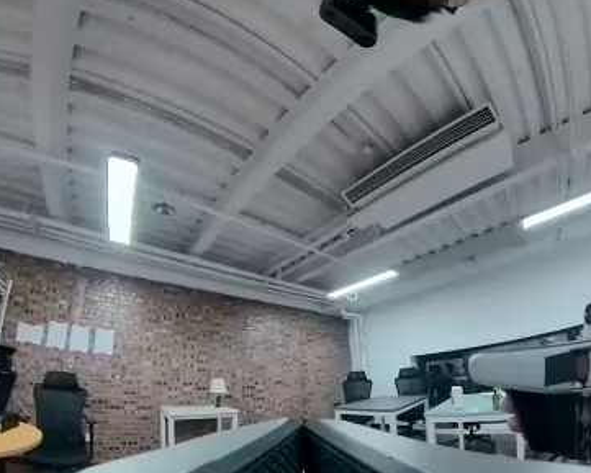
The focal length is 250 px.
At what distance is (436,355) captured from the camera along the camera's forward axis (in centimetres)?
350.5

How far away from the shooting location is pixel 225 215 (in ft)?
7.627

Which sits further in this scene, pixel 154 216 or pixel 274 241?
pixel 274 241

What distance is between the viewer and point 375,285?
13.851ft

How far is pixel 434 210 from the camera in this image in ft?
8.035

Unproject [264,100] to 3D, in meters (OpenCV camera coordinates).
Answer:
(-0.227, -1.021, 1.810)

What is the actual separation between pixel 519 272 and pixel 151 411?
5450 mm

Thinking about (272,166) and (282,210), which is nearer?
(272,166)

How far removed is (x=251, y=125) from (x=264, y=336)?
3019 millimetres

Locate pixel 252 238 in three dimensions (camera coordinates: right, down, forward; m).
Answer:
(-0.578, 0.013, 3.369)

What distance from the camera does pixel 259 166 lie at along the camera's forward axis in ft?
6.486

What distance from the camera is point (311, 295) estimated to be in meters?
4.201

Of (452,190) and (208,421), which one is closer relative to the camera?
(452,190)

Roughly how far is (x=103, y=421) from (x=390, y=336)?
15.468 ft

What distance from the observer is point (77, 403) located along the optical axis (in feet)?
4.752

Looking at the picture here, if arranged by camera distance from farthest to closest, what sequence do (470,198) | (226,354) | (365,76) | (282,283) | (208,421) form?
(282,283), (226,354), (208,421), (470,198), (365,76)

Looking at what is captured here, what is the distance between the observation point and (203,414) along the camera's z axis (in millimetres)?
2095

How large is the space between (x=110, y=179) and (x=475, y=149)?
264.0 cm

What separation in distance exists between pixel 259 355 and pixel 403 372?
2441 mm

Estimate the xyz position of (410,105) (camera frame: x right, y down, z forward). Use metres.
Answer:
(0.865, -1.053, 1.799)

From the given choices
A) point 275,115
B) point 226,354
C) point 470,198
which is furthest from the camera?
point 226,354

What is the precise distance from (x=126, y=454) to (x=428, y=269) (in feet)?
16.299

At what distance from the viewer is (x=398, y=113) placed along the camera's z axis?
1870 mm
